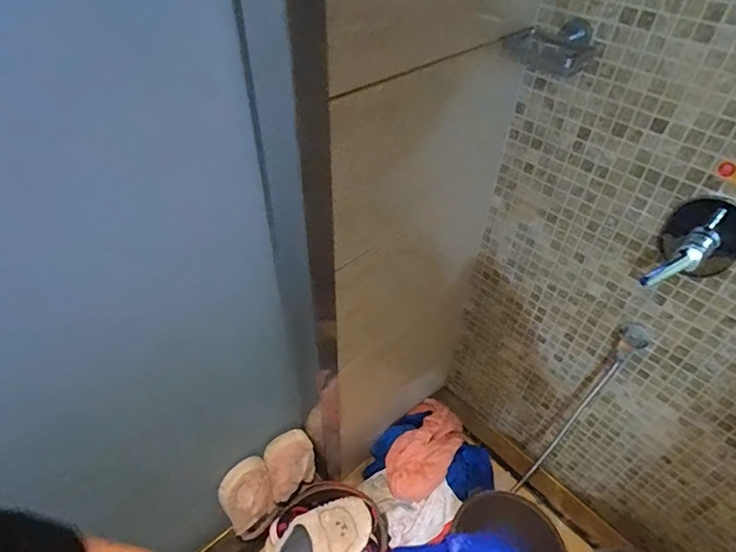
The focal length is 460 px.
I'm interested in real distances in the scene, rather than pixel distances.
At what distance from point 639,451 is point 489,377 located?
431 mm

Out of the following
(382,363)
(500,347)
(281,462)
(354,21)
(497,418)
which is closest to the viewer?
(354,21)

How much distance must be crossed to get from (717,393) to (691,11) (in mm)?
673

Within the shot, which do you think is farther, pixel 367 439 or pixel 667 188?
pixel 367 439

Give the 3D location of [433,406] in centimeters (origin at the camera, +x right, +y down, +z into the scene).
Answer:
(19.7, 39.5, 139.5)

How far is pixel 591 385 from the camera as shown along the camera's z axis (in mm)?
1089

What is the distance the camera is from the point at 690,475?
100.8cm

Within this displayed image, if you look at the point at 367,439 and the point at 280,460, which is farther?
the point at 367,439

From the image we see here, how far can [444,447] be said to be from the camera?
4.110 ft

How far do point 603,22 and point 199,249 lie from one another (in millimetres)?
734

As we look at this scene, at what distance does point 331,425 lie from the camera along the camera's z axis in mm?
1143

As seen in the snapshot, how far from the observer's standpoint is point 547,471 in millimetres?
1324

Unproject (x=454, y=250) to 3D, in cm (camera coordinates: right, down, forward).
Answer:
(21.0, -6.1, 111.8)

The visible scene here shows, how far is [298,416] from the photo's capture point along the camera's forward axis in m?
1.060

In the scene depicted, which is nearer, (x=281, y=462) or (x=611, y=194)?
(x=611, y=194)

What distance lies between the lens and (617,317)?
3.167 feet

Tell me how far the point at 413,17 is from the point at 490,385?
1088mm

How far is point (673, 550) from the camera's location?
1.123m

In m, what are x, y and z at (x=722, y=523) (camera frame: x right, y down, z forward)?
(0.769, 0.537, 1.004)

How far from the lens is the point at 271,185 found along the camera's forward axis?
0.624 meters

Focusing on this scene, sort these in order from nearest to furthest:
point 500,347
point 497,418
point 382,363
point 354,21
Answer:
point 354,21
point 382,363
point 500,347
point 497,418

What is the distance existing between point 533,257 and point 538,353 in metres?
0.274

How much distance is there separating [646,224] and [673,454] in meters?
0.538
